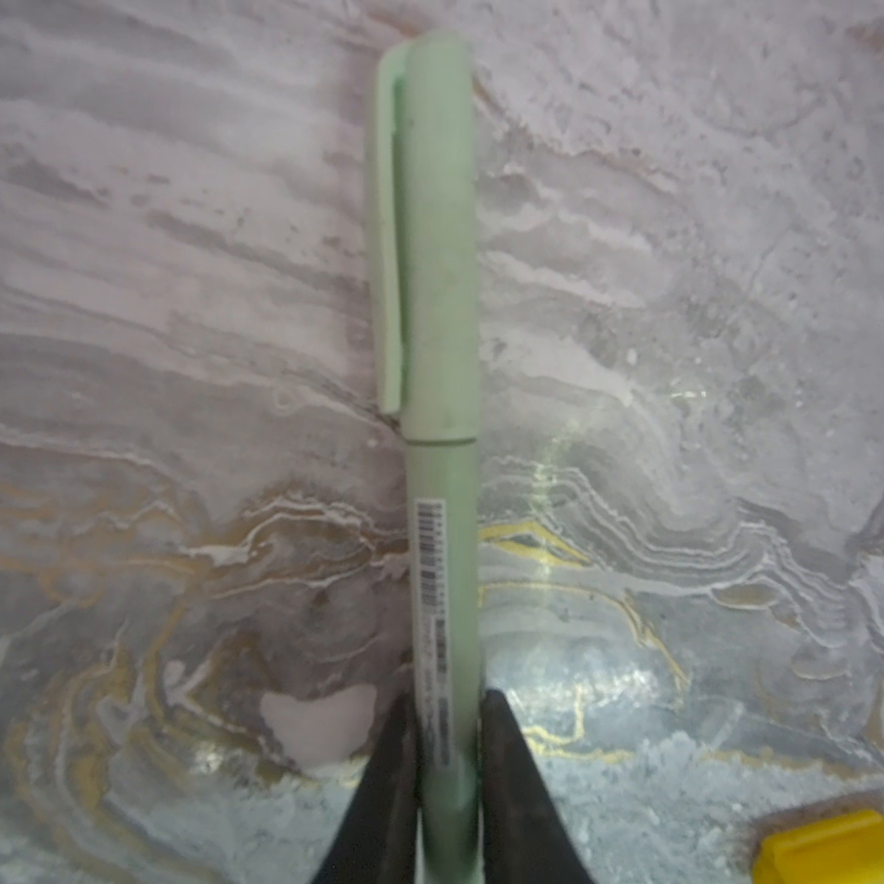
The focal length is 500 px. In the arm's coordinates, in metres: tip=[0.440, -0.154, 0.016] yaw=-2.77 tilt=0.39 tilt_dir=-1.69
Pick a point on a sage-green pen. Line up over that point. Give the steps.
Sage-green pen: at (439, 510)
Where the gripper would land: (447, 720)
Gap right in the image ≈ -0.003 m
Gap up in the image ≈ 0.042 m
Image right, in the arm's axes = (cos(yaw), sin(yaw)) = (cos(-2.77), sin(-2.77)) = (-0.932, -0.363)
Image up, in the arm's axes = (-sin(yaw), cos(yaw)) = (0.363, -0.932)
Move = gap right × image right + gap up × image up = -0.003 × (-0.932, -0.363) + 0.042 × (0.363, -0.932) = (0.018, -0.038) m
Target = tip + move = (0.440, -0.154) + (0.018, -0.038) = (0.458, -0.192) m
Length of the move = √(0.018² + (-0.038)²) = 0.042 m
Lined up before the move (within 0.02 m)? 0.042 ≥ 0.02, so no
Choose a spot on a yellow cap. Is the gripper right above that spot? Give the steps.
Yellow cap: at (857, 849)
Where the gripper would land: (447, 720)
Gap right in the image ≈ 0.097 m
Gap up in the image ≈ -0.042 m
Image right, in the arm's axes = (cos(yaw), sin(yaw)) = (cos(-2.77), sin(-2.77)) = (-0.932, -0.363)
Image up, in the arm's axes = (-sin(yaw), cos(yaw)) = (0.363, -0.932)
Move = gap right × image right + gap up × image up = 0.097 × (-0.932, -0.363) + (-0.042) × (0.363, -0.932) = (-0.106, 0.004) m
Target = tip + move = (0.440, -0.154) + (-0.106, 0.004) = (0.334, -0.150) m
Length of the move = √((-0.106)² + 0.004²) = 0.106 m
Lined up (within 0.02 m)? 0.106 ≥ 0.02, so no
